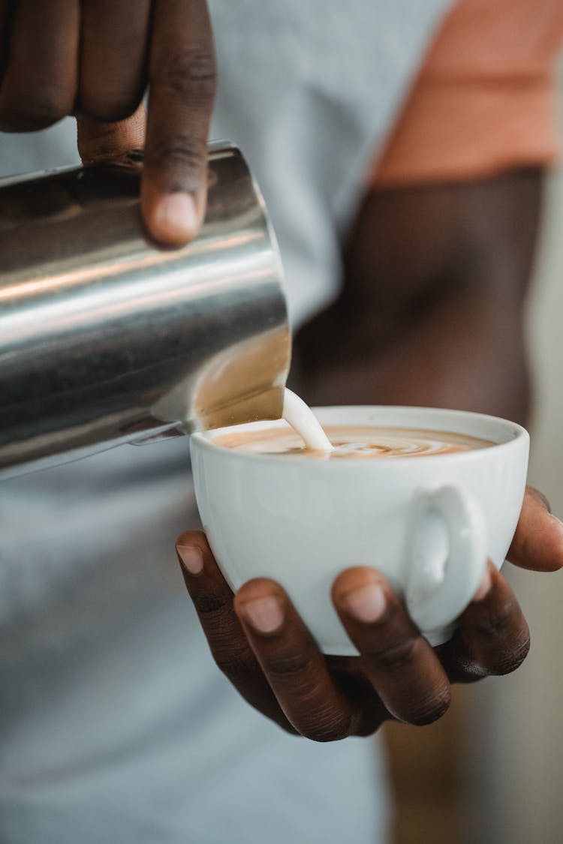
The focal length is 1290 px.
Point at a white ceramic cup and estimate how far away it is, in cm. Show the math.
Location: (365, 515)
Endpoints: (203, 521), (520, 508)
Apparent span = sqrt((520 - 203)^2 + (521 - 508)^2) = 317 px
Actual span: about 9.5 cm
Distance from the camera = focal length * actual span / apparent span = 1290 * 9.5 / 317 = 38.7 cm
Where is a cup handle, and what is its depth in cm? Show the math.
Location: (443, 555)
Endpoints: (433, 629), (452, 486)
Apparent span = sqrt((452 - 433)^2 + (629 - 486)^2) = 144 px
Actual span: about 4.2 cm
Distance from the camera = focal length * actual span / apparent span = 1290 * 4.2 / 144 = 37.6 cm
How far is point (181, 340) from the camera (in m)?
0.379
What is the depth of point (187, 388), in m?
0.388
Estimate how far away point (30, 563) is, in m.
0.547
